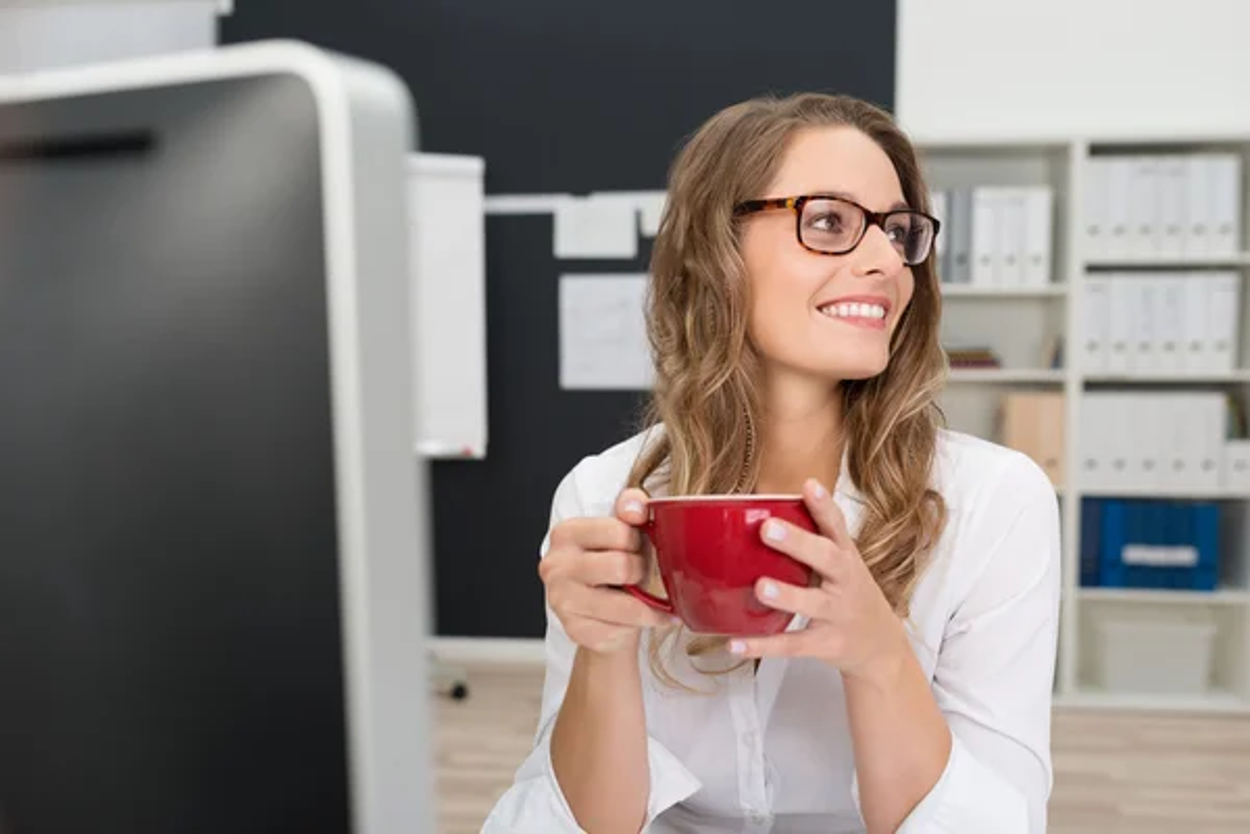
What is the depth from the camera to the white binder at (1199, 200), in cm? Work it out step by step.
Opposite edges: (1198, 156), (1199, 256)
Actual size across the view ≈ 33.9 cm
Apparent size = sqrt((1199 - 1198)^2 + (256 - 156)^2) = 100 px
Focal length ≈ 1090 px
Distance from the camera = focal length * actual size / apparent size = 1090 * 33.9 / 100 = 369.5 cm
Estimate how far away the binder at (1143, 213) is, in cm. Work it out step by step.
Opposite edges: (1142, 158), (1142, 256)
Actual size across the view ≈ 33.8 cm
Apparent size = 256 - 158 = 98 px
Distance from the camera = focal length * actual size / apparent size = 1090 * 33.8 / 98 = 375.9 cm
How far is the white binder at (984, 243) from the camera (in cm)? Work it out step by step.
Opposite edges: (987, 187), (984, 287)
Actual size across the view ≈ 34.9 cm
Apparent size = sqrt((987 - 984)^2 + (287 - 187)^2) = 100 px
Distance from the camera = focal length * actual size / apparent size = 1090 * 34.9 / 100 = 380.4 cm
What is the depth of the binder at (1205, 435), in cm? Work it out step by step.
Opposite edges: (1205, 393), (1199, 489)
Actual size across the view ≈ 32.6 cm
Apparent size = sqrt((1205 - 1199)^2 + (489 - 393)^2) = 96 px
Distance from the camera = focal length * actual size / apparent size = 1090 * 32.6 / 96 = 370.1 cm
